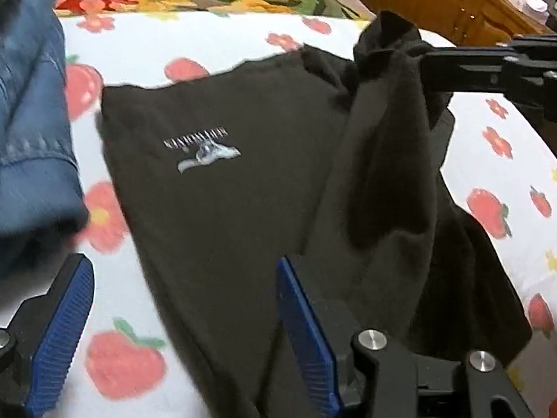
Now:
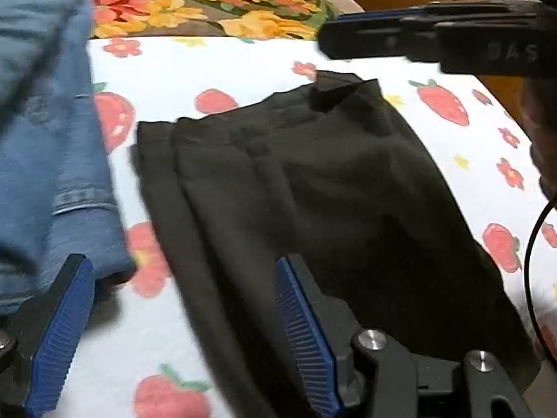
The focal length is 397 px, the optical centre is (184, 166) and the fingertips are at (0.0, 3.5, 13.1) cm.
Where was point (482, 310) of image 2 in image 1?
[461, 277]
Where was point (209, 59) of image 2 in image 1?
[181, 32]
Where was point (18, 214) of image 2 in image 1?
out of view
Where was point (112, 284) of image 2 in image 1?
[64, 232]
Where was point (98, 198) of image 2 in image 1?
[52, 148]
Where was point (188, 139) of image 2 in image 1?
[154, 105]
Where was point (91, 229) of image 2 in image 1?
[44, 177]
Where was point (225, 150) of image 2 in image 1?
[193, 116]
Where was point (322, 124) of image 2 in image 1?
[298, 93]
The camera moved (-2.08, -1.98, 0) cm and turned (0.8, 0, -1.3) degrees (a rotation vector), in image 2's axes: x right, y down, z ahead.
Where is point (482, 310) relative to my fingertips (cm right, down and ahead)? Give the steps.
Match in image 1: (461, 277)
Lens distortion: too large to triangulate
Estimated depth: about 15.8 cm
Right of the camera: about 16.1 cm
Down from the camera: about 7.8 cm
From the fingertips = (right, down, depth) - fingertips = (16.1, 7.8, 15.8) - (0.0, 3.5, 13.1) = (16.1, 4.3, 2.7) cm
Between the fingers? no
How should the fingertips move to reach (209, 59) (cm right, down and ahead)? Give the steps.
Match in image 1: (181, 32)
Lens distortion: small
With the camera's turn undone = (181, 32) rotated by (-0.8, 0, 1.3) degrees = (184, 38)
Disparity in x = 184 - 209 = -25 px
Pixels from centre = 184 - 184 = 0 px
Depth = (focal length * move right - pixels from centre * move ahead) / disparity = (397 * (-2.08) - 0 * 0) / (-25) = (-825.76 - 0) / (-25) = -825.76 / (-25) = 33.0 cm
Right of the camera: about 2.2 cm
Down from the camera: about -9.1 cm
From the fingertips = (right, down, depth) - fingertips = (2.2, -9.1, 33.0) - (0.0, 3.5, 13.1) = (2.2, -12.6, 19.9) cm
Between the fingers? no
